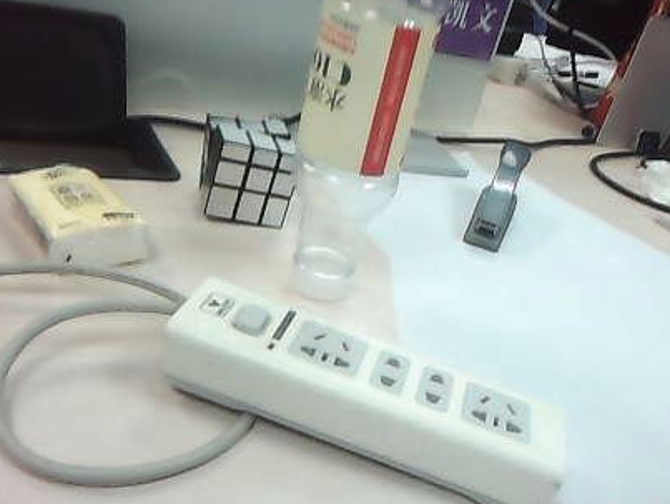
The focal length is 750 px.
Input: From this vantage point, how far off is the spot at <537, 371>?
Output: 46.1 centimetres
Input: What's the spatial distance between the power strip at <364, 391> and the spot at <471, 193>?
Output: 39.6 centimetres
Input: I need to know if the power strip at <364, 391> is closer than 50 centimetres to the camera. Yes or no?
Output: Yes
Input: Which is the closer of the two, the spot at <321, 203> or the spot at <471, 193>?
Output: The spot at <321, 203>
Input: How far back from the lens is the spot at <49, 203>?
Output: 45.0 centimetres
Input: What's the depth to the spot at <459, 494>?
Output: 35.2 centimetres
Input: For this image, determine the depth of the spot at <659, 446>.
Output: 42.1 centimetres
Input: How far is the spot at <311, 310> from where the picture was taken?
Output: 46.6 centimetres
